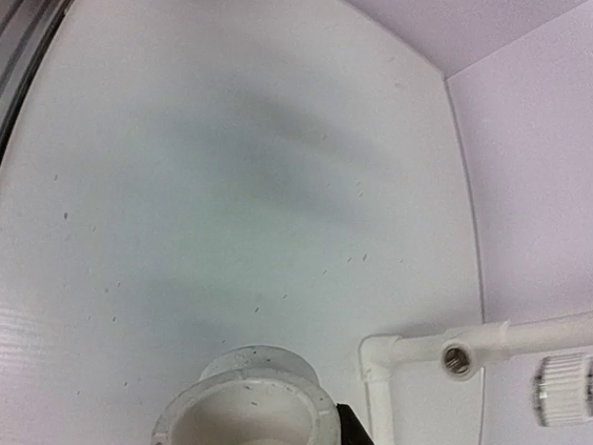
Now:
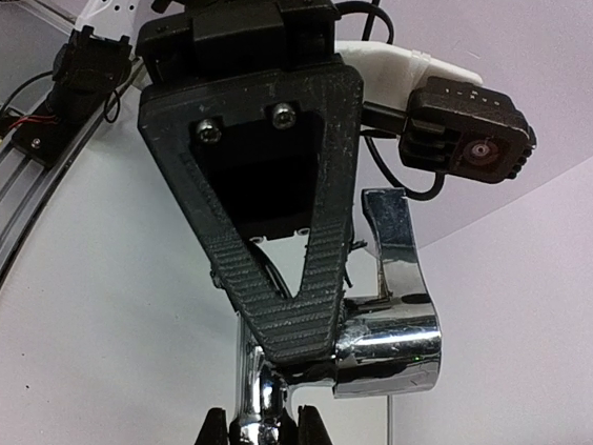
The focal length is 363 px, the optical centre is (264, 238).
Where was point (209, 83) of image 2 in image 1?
moved
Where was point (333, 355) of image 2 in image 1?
moved
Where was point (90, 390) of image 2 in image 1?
[154, 194]
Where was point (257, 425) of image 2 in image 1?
moved
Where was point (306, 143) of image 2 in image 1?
moved
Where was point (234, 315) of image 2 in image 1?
[314, 100]
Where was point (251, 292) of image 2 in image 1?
moved
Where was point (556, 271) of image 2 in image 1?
out of view
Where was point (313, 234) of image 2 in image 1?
moved
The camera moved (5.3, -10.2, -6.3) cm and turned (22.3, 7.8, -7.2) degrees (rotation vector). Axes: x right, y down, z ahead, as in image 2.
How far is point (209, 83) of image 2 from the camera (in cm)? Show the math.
Same point in image 1: it moved, so can't triangulate
Depth by eye ≈ 9.7 cm
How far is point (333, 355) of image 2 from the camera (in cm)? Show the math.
Same point in image 1: it moved, so can't triangulate
Depth by eye ≈ 8.5 cm
